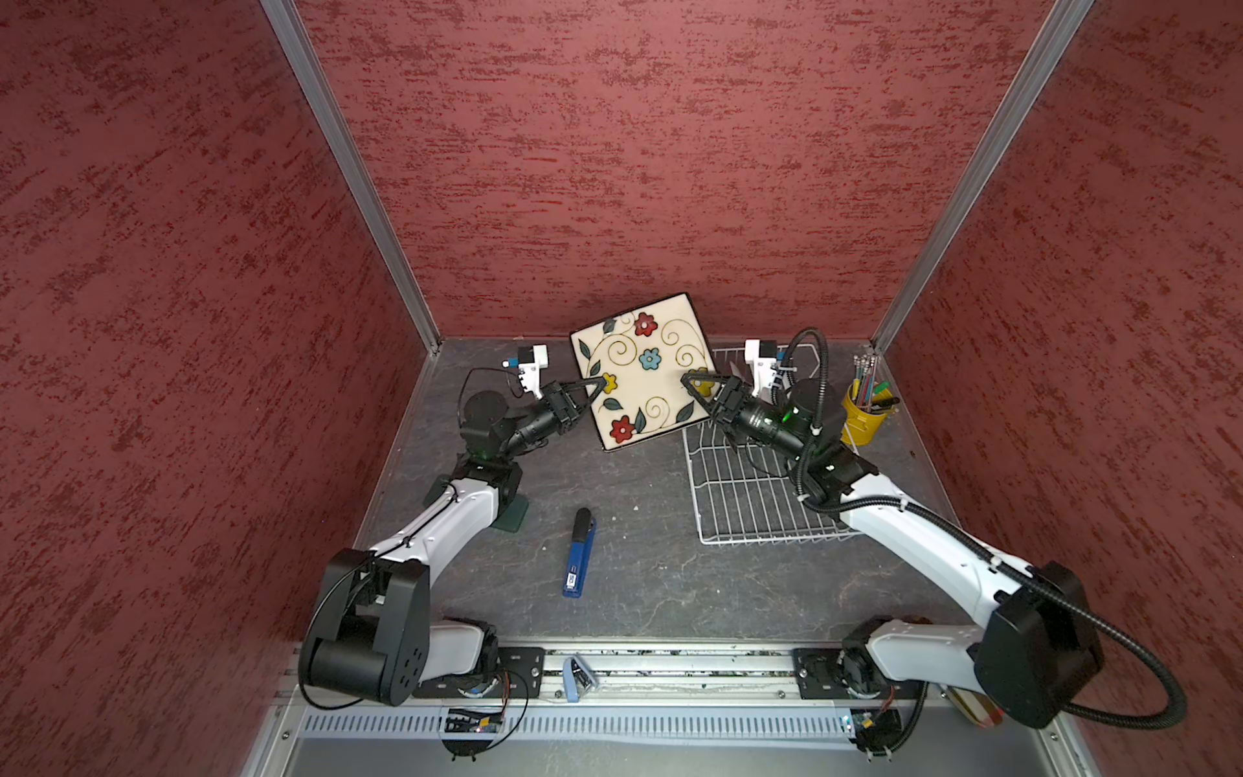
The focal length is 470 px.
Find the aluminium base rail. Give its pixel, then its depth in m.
(582, 689), 0.732 m
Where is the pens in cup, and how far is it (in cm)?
(869, 394), 99.9 cm
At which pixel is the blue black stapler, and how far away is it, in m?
(582, 536), 0.855 m
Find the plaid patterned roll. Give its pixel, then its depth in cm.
(977, 707), 70.1 cm
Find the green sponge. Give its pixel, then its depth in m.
(513, 524), 0.905 m
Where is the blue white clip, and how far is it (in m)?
(578, 678), 0.730 m
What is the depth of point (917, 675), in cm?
58.2
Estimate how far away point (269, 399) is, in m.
0.72
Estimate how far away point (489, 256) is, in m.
1.09
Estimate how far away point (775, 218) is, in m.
1.01
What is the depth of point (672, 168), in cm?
91.9
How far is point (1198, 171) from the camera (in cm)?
57.2
